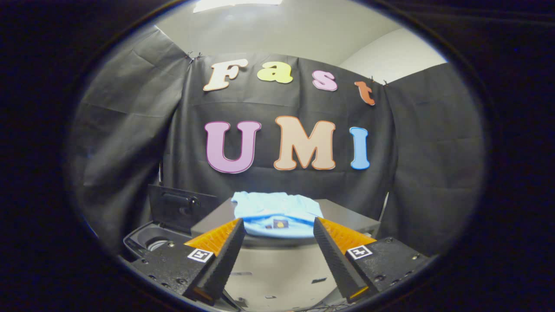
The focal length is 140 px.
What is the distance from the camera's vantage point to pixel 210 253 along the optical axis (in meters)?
0.06

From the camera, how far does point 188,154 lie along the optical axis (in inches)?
25.05

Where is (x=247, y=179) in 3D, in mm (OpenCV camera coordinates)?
(-161, 98, 674)

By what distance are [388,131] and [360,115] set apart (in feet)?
0.93

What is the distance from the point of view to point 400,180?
2.386ft

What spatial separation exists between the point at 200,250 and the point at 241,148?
2.084 ft

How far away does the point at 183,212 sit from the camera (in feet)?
1.38

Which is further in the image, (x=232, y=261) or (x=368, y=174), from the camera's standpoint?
(x=368, y=174)

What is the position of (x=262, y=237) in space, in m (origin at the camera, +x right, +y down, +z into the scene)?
(-0.029, 0.137, 0.193)

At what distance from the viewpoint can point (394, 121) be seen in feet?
2.65

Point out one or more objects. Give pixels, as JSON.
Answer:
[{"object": "washing machine", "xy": [147, 238]}, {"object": "grey cabinet", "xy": [347, 219]}]

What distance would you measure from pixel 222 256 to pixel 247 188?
622 mm

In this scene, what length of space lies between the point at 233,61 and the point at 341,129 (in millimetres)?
851

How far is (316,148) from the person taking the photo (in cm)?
70.9

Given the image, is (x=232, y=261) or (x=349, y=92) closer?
(x=232, y=261)

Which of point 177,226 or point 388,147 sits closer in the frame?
point 177,226

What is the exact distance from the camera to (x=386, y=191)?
2.557 ft

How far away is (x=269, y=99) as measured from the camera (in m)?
0.69
